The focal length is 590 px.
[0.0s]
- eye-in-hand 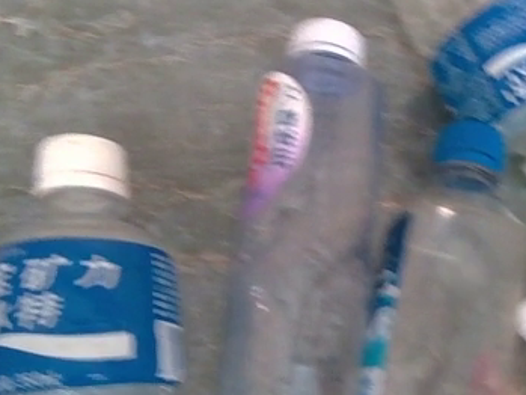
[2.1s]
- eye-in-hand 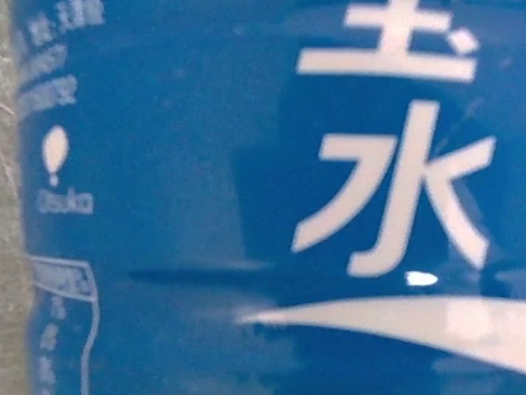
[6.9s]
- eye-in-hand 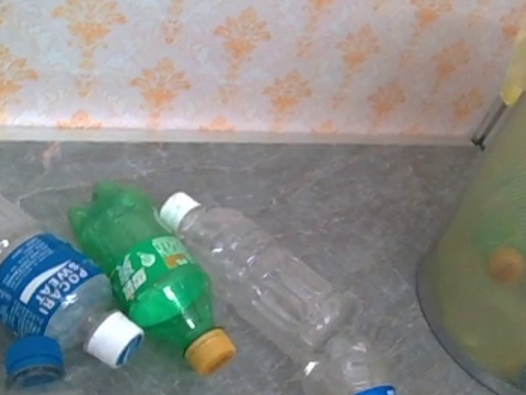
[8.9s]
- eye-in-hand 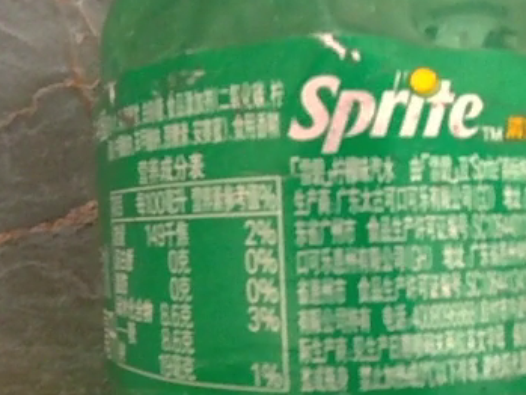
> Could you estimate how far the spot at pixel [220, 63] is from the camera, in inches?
2.5in
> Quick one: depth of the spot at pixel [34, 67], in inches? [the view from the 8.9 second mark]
3.6in
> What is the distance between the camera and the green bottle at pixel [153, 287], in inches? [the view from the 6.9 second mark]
15.6in
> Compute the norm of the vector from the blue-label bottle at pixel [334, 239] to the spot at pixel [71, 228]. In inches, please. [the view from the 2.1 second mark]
1.1in
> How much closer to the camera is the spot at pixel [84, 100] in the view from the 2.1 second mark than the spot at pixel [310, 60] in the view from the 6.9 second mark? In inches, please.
23.4in
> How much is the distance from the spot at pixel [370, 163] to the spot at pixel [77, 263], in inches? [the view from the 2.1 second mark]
1.3in
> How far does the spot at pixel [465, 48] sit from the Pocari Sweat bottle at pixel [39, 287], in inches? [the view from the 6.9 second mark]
23.0in
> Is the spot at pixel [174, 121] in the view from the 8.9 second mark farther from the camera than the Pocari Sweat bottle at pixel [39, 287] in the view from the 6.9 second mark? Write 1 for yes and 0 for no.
0
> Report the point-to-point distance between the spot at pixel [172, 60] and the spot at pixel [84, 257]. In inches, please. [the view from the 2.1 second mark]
0.9in
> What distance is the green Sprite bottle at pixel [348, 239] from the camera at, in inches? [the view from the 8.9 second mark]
2.4in
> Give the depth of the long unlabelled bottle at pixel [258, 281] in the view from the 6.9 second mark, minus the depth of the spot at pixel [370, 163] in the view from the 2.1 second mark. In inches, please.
15.0in
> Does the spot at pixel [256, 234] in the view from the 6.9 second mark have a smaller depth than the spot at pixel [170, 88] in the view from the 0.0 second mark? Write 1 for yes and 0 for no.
0
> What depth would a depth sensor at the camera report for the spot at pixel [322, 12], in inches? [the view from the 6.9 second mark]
24.4in
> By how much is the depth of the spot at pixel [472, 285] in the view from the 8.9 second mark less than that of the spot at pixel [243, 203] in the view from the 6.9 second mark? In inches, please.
20.0in
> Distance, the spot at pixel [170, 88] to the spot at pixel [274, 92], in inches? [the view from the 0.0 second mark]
2.7in
